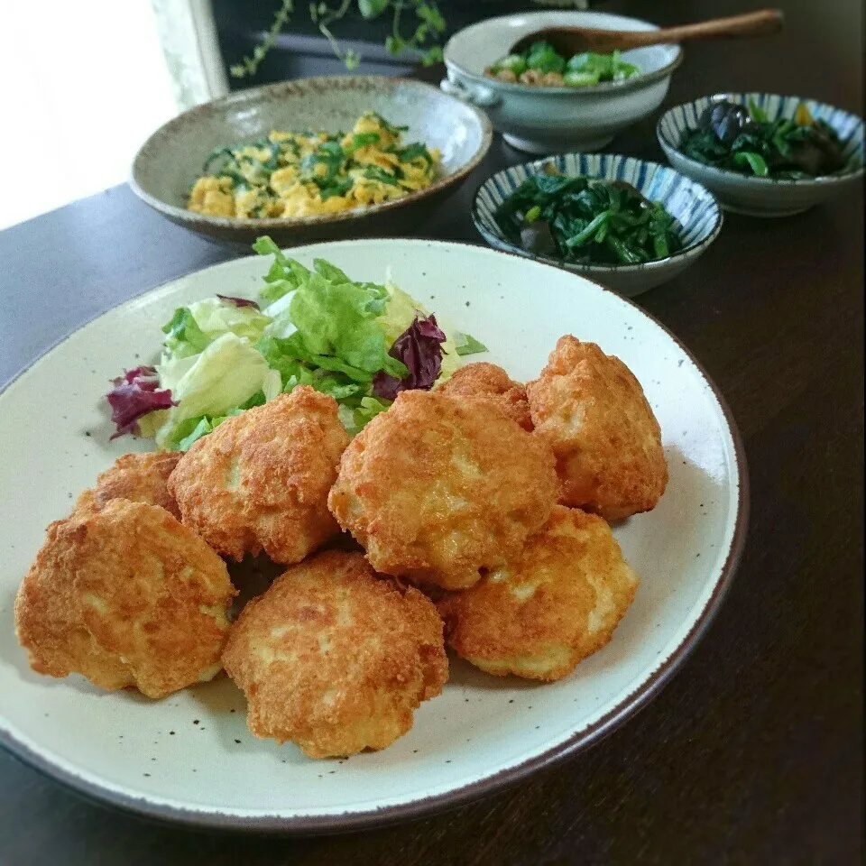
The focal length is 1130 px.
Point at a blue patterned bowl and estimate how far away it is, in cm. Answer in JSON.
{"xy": [612, 168], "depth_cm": 56.9}
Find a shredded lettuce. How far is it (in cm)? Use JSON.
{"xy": [293, 351], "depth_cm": 48.2}
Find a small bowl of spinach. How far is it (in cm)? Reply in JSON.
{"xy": [600, 218], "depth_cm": 52.9}
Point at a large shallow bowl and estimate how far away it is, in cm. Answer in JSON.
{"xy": [308, 111], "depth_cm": 65.3}
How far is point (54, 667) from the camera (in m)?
0.378
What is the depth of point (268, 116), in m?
0.645
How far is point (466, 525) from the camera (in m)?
0.385
